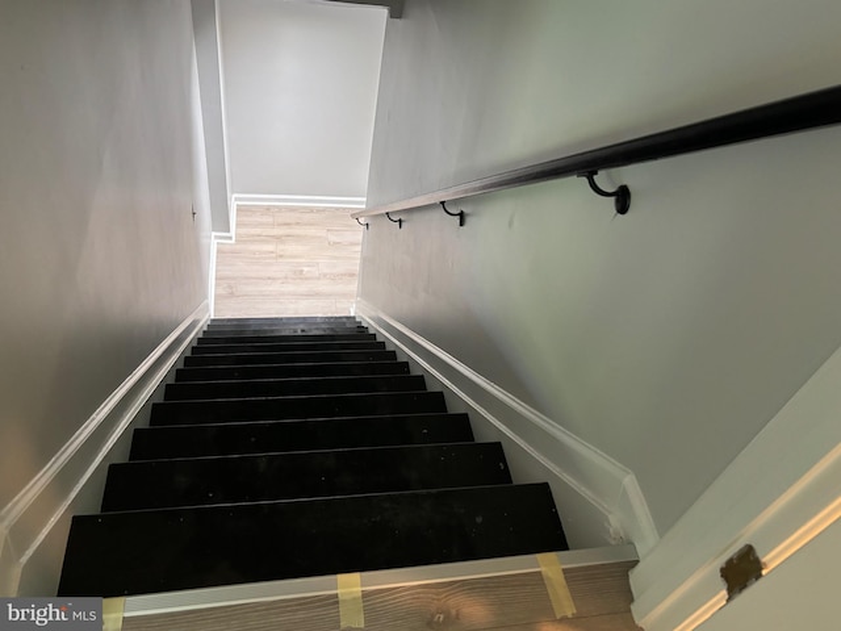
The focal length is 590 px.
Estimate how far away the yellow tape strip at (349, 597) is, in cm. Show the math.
Endpoints: (348, 573), (353, 628)
Physical span ≈ 9.7 cm
Apparent span = √((353 − 348)² + (628 − 573)²) = 55 px
Distance = focal length × physical span ÷ apparent span = 590 × 9.7 ÷ 55 = 104.1 cm
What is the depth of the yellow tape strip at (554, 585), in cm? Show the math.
Endpoints: (546, 553), (567, 618)
Physical span ≈ 13.0 cm
Apparent span = √((567 − 546)² + (618 − 553)²) = 68 px
Distance = focal length × physical span ÷ apparent span = 590 × 13.0 ÷ 68 = 112.8 cm
